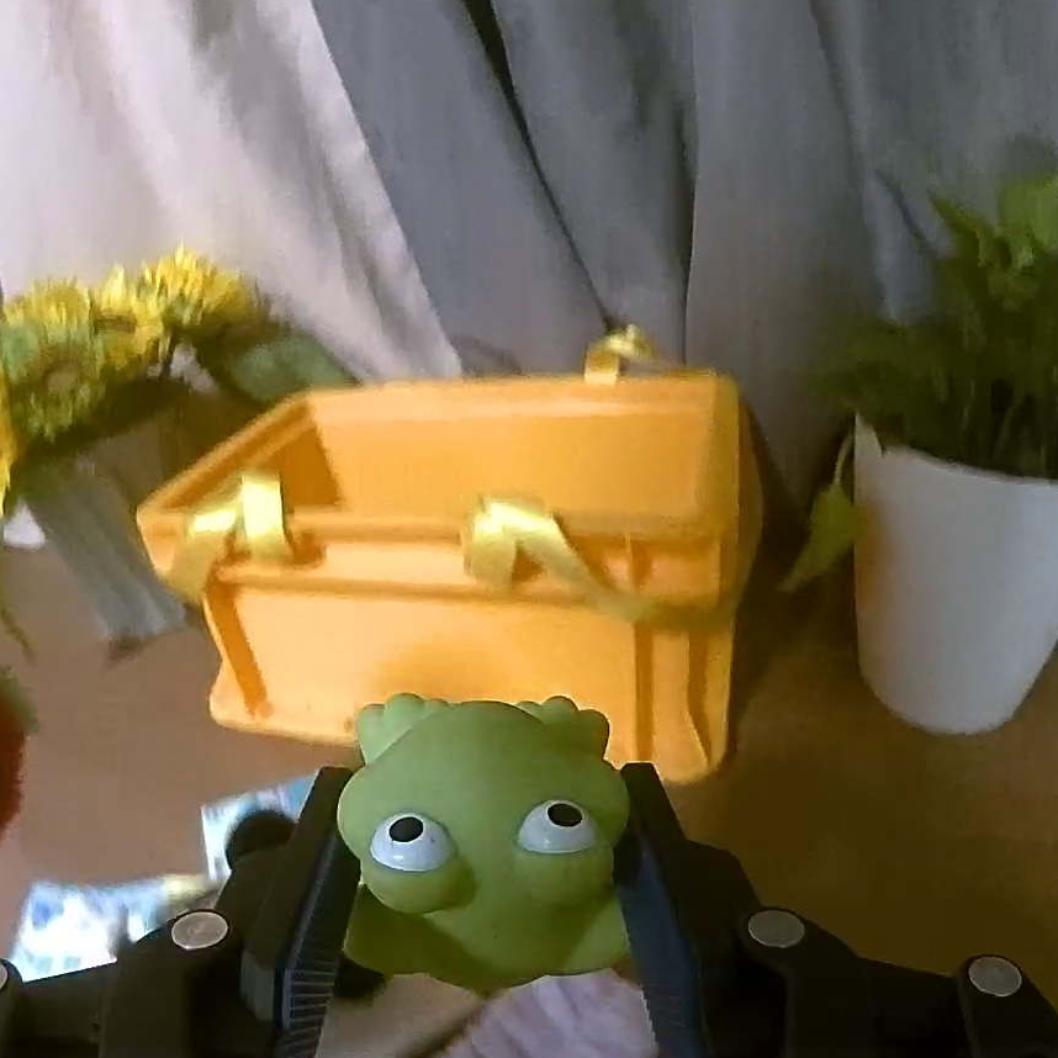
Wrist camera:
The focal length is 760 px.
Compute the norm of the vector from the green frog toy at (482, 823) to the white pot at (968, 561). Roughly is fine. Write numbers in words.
Twenty-eight centimetres
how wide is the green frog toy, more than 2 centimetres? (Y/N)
Y
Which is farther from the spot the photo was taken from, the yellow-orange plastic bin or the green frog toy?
The yellow-orange plastic bin
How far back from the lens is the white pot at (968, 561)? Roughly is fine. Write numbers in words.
Twenty-eight centimetres
